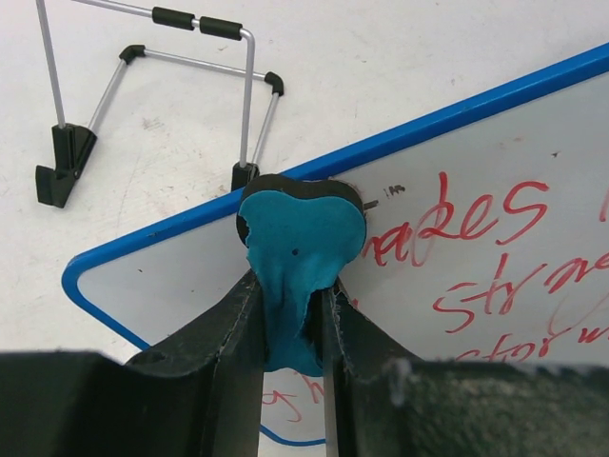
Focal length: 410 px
Find the distance between the small eraser at (300, 239) and the camera. around 12.1 cm
Along the viewing direction, how far away is the spot at (469, 152)? around 12.2 cm
is the camera less than 100 cm away from the spot at (120, 26)
Return a boolean. true
what is distance of the spot at (596, 242) to the camera around 14.6 cm
quick q: the spot at (487, 61) under 90 cm from the cam? Return a boolean. true
The spot at (463, 215): less than 7 cm from camera? Return a boolean. false
